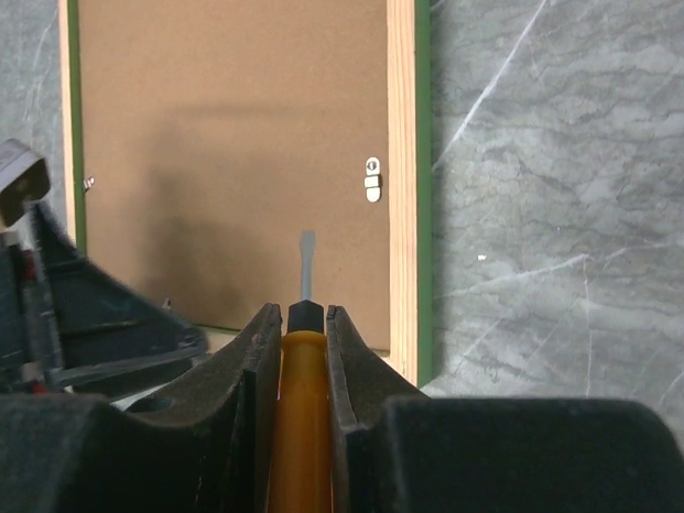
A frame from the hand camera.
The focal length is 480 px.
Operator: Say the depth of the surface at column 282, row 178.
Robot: 29.4 cm.
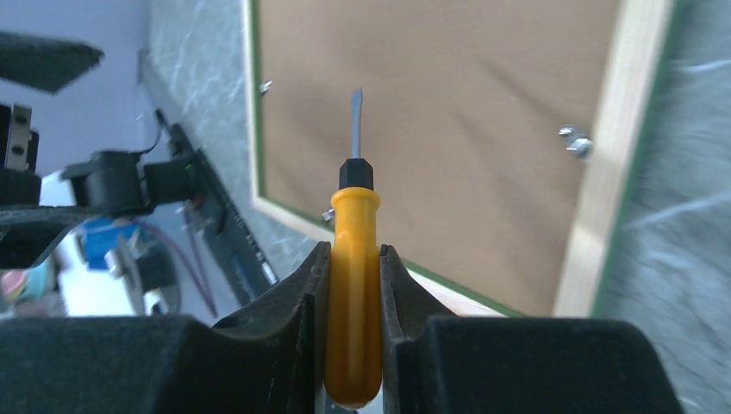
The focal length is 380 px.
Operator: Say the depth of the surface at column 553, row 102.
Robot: 17.7 cm.
